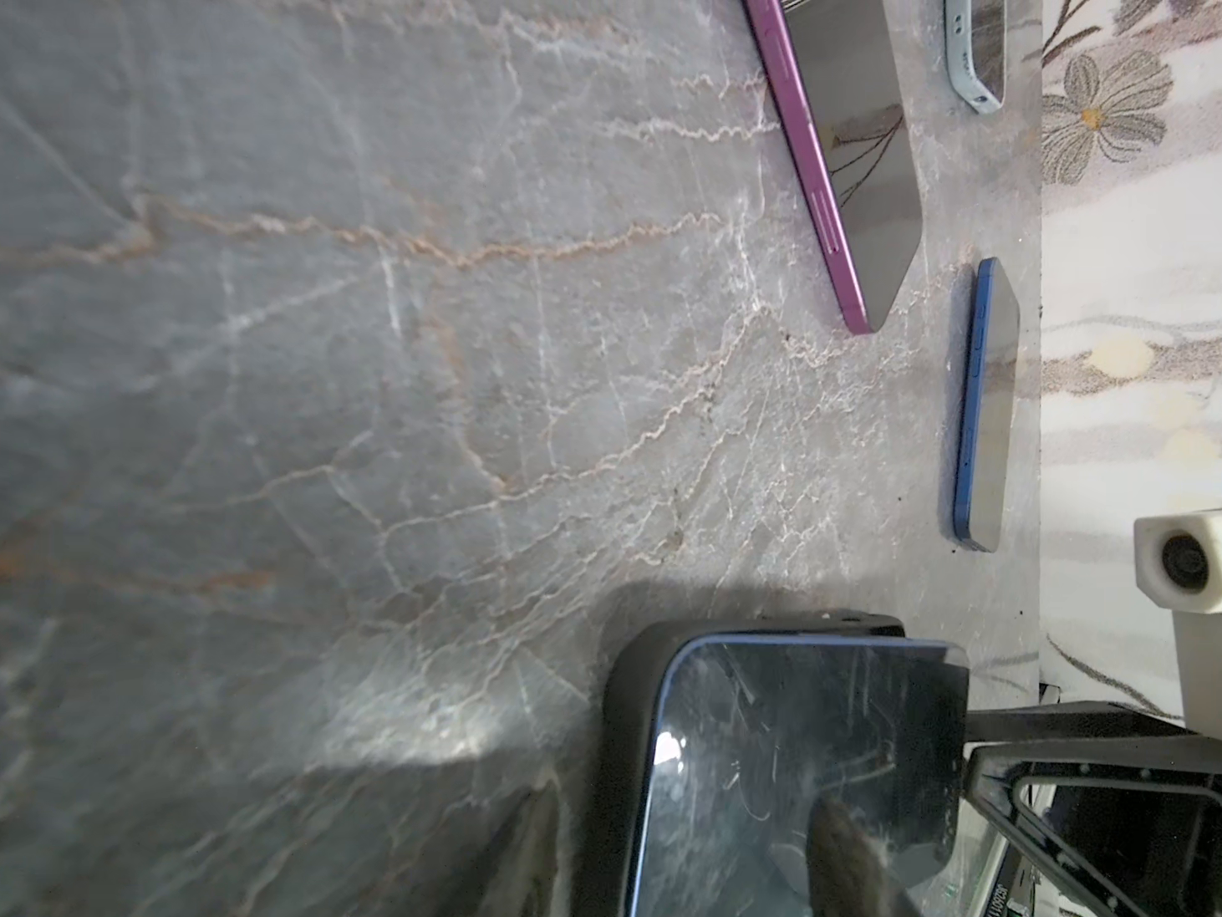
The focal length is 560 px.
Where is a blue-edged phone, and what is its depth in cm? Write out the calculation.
Location: (994, 336)
Endpoints: (974, 547), (1001, 264)
Size in pixels = √((1001 − 974)² + (547 − 264)²) = 284 px
Physical size ≈ 14.9 cm
Distance from the camera = focal length × physical size / size in pixels = 560 × 14.9 / 284 = 29.4 cm
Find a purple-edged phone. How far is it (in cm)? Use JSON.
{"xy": [821, 39], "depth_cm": 15.1}
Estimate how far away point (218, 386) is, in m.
0.064
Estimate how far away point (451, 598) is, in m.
0.086
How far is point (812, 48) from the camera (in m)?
0.147
